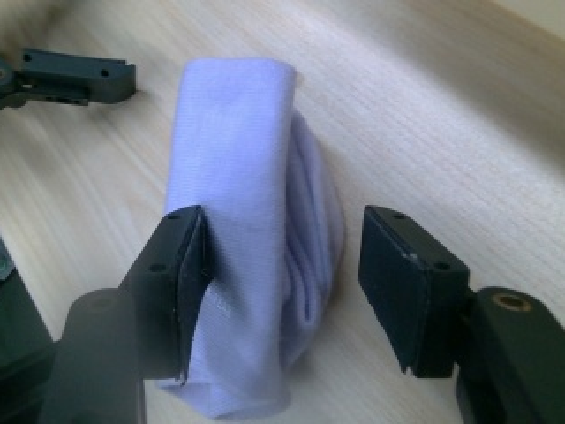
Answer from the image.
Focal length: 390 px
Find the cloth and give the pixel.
x=246, y=177
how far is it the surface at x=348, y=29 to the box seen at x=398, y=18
No box in view.
